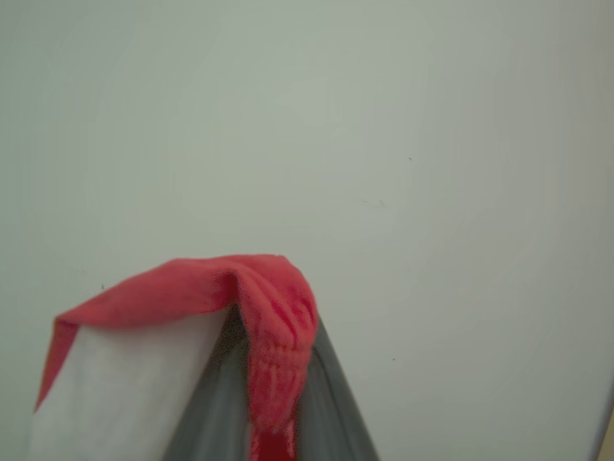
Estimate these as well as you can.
**how far away is the point at (32, 22) from the camera in this shot
Use cm. Round it.**
around 40 cm

**Compare the depth of the point at (123, 130) and the point at (559, 368); which is closer to the camera?**
the point at (123, 130)

**How much farther into the scene does the point at (409, 70) lie than the point at (119, 139) in cm? Round it.**
around 16 cm

**So how far away from us is the point at (360, 212) in this picture in cm? Round it.**
around 57 cm

**How far back from the lens is the point at (20, 250) in cm? Round it.**
around 39 cm

**How far off is the point at (360, 212) from the point at (20, 250) in cm? Round it.**
around 53 cm

**How far is the point at (32, 22) from the point at (559, 368) in cm? Round it.**
around 113 cm

